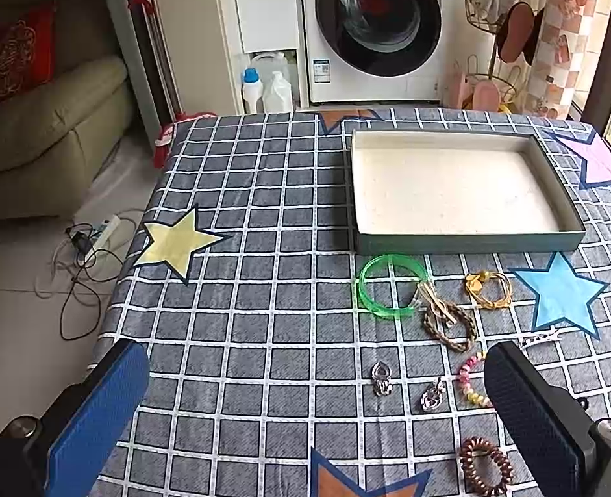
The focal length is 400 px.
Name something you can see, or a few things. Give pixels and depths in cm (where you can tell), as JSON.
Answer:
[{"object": "green bangle", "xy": [391, 285]}, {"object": "empty shallow tray", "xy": [466, 246], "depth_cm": 43.0}, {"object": "brown coil hair tie", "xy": [486, 467]}, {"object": "sofa", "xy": [31, 134], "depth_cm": 94.7}, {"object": "yellow bracelet", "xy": [489, 290]}, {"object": "braided bracelet", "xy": [450, 326]}]

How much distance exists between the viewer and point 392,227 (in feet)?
1.557

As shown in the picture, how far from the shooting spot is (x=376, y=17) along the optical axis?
126.5cm

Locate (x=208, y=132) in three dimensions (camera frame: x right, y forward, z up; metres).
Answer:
(-0.165, 0.642, 0.193)

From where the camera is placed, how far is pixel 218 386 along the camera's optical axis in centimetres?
36.2

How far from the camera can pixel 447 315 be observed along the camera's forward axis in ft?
1.253

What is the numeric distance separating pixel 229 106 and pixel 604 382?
1.377m

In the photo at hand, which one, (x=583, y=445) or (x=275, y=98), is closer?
(x=583, y=445)

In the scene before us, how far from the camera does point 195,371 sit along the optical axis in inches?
14.70

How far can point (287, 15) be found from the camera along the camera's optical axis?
1.387 m

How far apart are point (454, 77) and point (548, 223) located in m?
1.244

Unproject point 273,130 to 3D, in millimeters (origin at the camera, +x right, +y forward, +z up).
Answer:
(-52, 634, 192)

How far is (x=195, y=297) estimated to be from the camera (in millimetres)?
431

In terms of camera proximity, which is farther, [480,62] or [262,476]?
[480,62]

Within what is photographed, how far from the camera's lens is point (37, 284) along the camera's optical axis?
1157mm

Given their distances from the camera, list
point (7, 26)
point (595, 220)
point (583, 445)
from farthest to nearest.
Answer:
point (7, 26)
point (595, 220)
point (583, 445)

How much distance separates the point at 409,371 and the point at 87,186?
1.212m

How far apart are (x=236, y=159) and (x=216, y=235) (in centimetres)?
15.3
